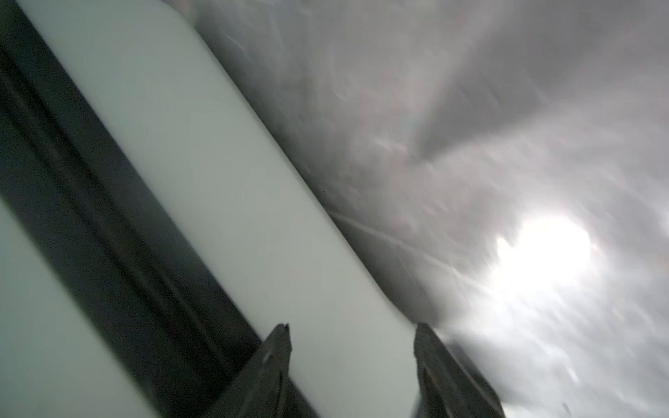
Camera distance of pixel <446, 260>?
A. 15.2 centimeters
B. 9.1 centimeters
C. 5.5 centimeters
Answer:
A.
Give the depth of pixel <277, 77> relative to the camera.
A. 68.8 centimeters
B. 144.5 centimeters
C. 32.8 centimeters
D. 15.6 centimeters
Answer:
D.
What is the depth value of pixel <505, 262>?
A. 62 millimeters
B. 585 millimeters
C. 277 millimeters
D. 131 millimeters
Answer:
D.
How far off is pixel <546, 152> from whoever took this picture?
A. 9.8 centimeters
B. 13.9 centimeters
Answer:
A.
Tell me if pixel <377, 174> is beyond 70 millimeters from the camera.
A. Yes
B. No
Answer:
A.
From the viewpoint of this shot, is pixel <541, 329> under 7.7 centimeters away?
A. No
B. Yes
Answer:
A.
